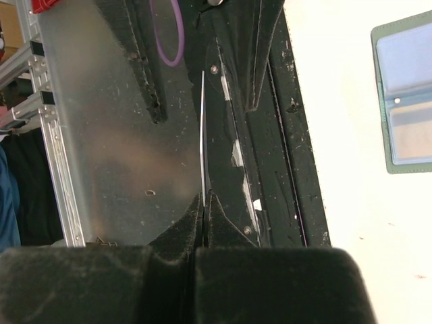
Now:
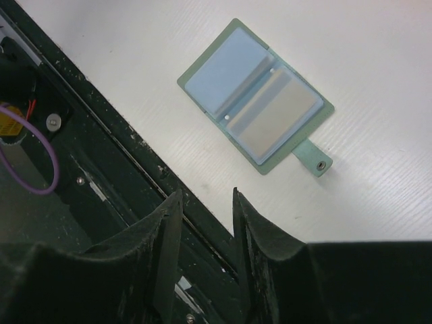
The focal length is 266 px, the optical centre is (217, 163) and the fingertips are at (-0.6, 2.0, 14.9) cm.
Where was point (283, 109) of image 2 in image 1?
out of view
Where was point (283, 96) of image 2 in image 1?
out of view
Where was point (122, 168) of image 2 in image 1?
[257, 80]
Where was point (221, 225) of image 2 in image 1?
[315, 183]
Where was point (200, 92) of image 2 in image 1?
[389, 60]
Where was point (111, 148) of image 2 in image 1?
[257, 54]
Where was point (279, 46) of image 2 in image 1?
out of view
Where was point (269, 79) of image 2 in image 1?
out of view
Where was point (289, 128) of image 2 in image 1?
out of view
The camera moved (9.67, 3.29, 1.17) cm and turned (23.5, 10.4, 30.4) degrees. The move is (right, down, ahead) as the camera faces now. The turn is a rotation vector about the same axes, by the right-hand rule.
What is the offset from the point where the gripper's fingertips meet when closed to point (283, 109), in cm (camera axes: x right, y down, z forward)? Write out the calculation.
Same point in image 1: out of view, so can't triangulate
Depth ~ 28.4 cm
Right of the camera = (x - centre x) * depth / focal length = (283 - 217) * 28.4 / 266 = 7.0 cm
Down from the camera = (y - centre y) * depth / focal length = (109 - 163) * 28.4 / 266 = -5.8 cm
From the fingertips = (right, down, depth) - fingertips = (7.0, -5.8, 28.4) - (-0.6, 2.0, 14.9) = (7.6, -7.8, 13.5) cm
If I closed now, would that point be between the fingertips? no
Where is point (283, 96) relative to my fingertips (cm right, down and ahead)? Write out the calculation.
Same point in image 1: out of view, so can't triangulate
Depth ~ 28.4 cm
Right of the camera = (x - centre x) * depth / focal length = (283 - 217) * 28.4 / 266 = 7.0 cm
Down from the camera = (y - centre y) * depth / focal length = (96 - 163) * 28.4 / 266 = -7.2 cm
From the fingertips = (right, down, depth) - fingertips = (7.0, -7.2, 28.4) - (-0.6, 2.0, 14.9) = (7.6, -9.2, 13.5) cm
If I closed now, would that point be between the fingertips? no
